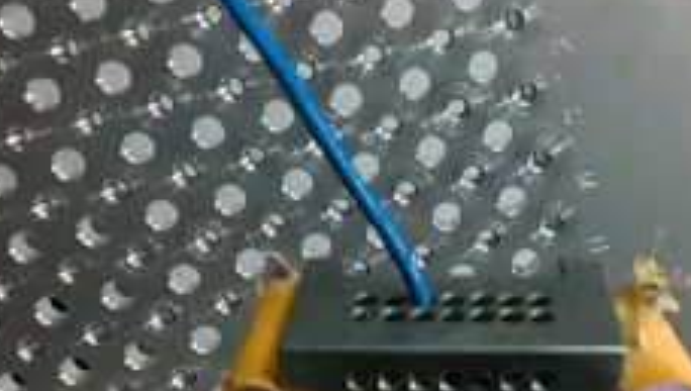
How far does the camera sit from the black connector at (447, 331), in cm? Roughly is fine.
It's about 12cm away.
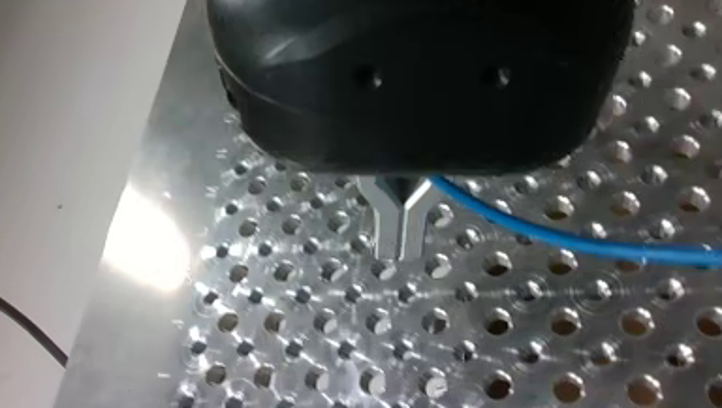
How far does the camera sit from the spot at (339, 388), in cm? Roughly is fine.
It's about 19cm away.
